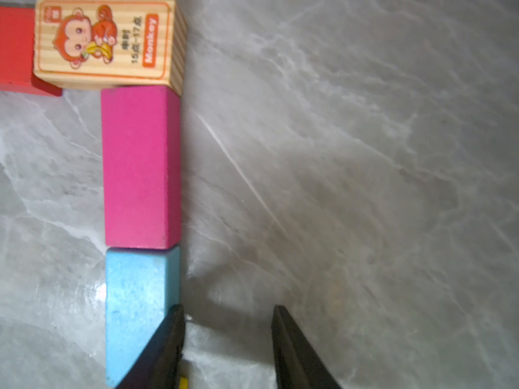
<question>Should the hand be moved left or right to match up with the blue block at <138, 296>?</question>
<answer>left</answer>
